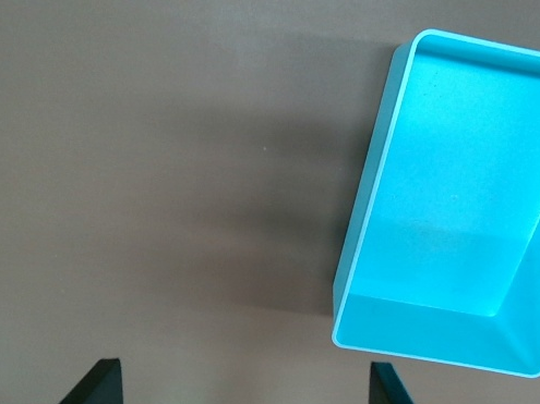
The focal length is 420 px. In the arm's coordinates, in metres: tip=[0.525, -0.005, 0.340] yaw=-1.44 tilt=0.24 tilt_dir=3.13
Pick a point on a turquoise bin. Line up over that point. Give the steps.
Turquoise bin: pixel (487, 217)
Going straight down, the gripper lands at: (275, 169)
Error right in the picture ≈ 0.251 m
Error up in the picture ≈ -0.059 m
Picture right, in the arm's axes = (cos(yaw), sin(yaw)) = (cos(-1.44), sin(-1.44)) = (0.130, -0.991)
Picture up, in the arm's axes = (-sin(yaw), cos(yaw)) = (0.991, 0.130)
Move = error right × picture right + error up × picture up = 0.251 × (0.130, -0.991) + (-0.059) × (0.991, 0.130) = (-0.026, -0.256) m
Goal = tip + move = (0.525, -0.005) + (-0.026, -0.256) = (0.499, -0.261) m
Distance to move = √((-0.026)² + (-0.256)²) = 0.257 m
Lined up before moving (within 0.02 m)? 0.257 ≥ 0.02, so no
